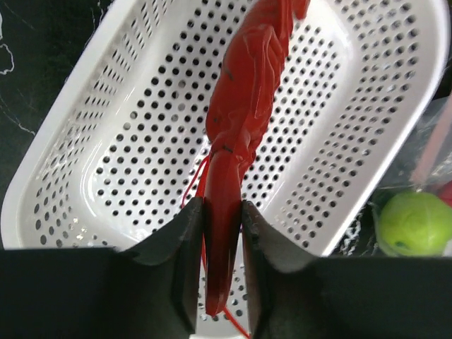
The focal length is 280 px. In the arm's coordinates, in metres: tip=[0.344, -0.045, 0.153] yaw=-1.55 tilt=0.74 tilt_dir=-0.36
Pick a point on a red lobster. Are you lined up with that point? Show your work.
Red lobster: pixel (241, 109)
Spot straight below the gripper: (223, 207)
Gap right in the picture: about 0.011 m
Gap up in the picture: about 0.053 m
Picture right, in the arm's axes = (cos(yaw), sin(yaw)) = (cos(-1.55), sin(-1.55)) = (0.021, -1.000)
Picture up, in the arm's axes = (-sin(yaw), cos(yaw)) = (1.000, 0.021)
Move = gap right * picture right + gap up * picture up = 0.011 * (0.021, -1.000) + 0.053 * (1.000, 0.021) = (0.053, -0.010) m
Target = tip + move = (0.344, -0.045) + (0.053, -0.010) = (0.397, -0.055) m
Length of the move = sqrt(0.053^2 + (-0.010)^2) = 0.054 m
Lined up (within 0.02 m)? 0.054 >= 0.02, so no
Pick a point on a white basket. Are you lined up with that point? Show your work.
White basket: pixel (102, 176)
Spot straight below the gripper: (223, 207)
Gap right in the picture: about -0.072 m
Gap up in the picture: about -0.008 m (as if seen from straight overhead; perspective puts the point's pixel above the landing spot)
Picture right, in the arm's axes = (cos(yaw), sin(yaw)) = (cos(-1.55), sin(-1.55)) = (0.021, -1.000)
Picture up, in the arm's axes = (-sin(yaw), cos(yaw)) = (1.000, 0.021)
Move = gap right * picture right + gap up * picture up = -0.072 * (0.021, -1.000) + (-0.008) * (1.000, 0.021) = (-0.010, 0.072) m
Target = tip + move = (0.344, -0.045) + (-0.010, 0.072) = (0.334, 0.027) m
Length of the move = sqrt((-0.010)^2 + 0.072^2) = 0.073 m
Lined up (within 0.02 m)? 0.073 >= 0.02, so no
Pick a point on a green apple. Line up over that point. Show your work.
Green apple: pixel (414, 222)
Spot straight below the gripper: (223, 207)
Gap right in the picture: about 0.264 m
Gap up in the picture: about -0.069 m
Picture right, in the arm's axes = (cos(yaw), sin(yaw)) = (cos(-1.55), sin(-1.55)) = (0.021, -1.000)
Picture up, in the arm's axes = (-sin(yaw), cos(yaw)) = (1.000, 0.021)
Move = gap right * picture right + gap up * picture up = 0.264 * (0.021, -1.000) + (-0.069) * (1.000, 0.021) = (-0.063, -0.265) m
Target = tip + move = (0.344, -0.045) + (-0.063, -0.265) = (0.281, -0.310) m
Length of the move = sqrt((-0.063)^2 + (-0.265)^2) = 0.272 m
Already lined up (within 0.02 m)? 0.272 >= 0.02, so no
